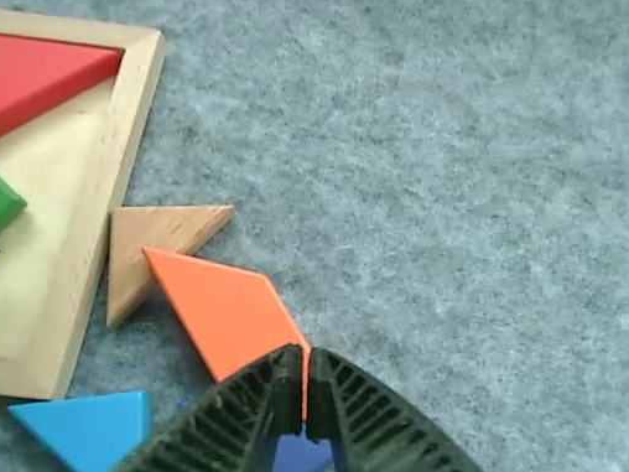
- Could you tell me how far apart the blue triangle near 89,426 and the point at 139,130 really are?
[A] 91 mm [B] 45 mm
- [A]
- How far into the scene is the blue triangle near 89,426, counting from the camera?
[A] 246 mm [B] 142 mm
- [B]
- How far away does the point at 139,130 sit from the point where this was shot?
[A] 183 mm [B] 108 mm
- [A]
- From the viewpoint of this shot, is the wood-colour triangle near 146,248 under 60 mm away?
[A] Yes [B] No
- [B]
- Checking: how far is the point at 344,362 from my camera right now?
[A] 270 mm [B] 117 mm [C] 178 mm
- [B]
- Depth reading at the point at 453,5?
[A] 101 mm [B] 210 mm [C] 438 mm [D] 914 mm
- [B]
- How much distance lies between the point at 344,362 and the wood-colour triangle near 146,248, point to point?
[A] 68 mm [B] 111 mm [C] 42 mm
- [A]
